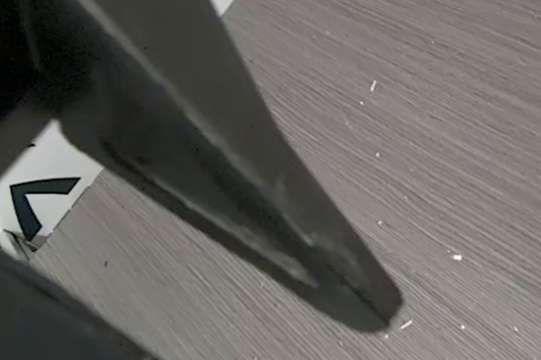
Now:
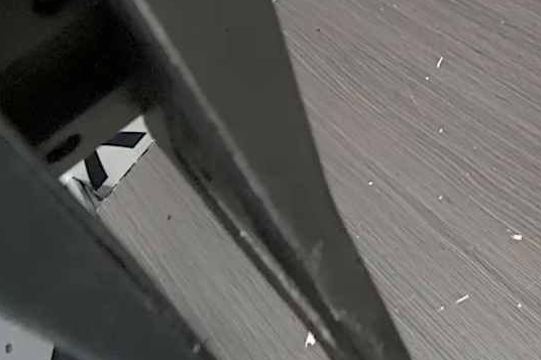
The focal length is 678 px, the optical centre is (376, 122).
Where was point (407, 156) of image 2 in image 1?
[344, 184]
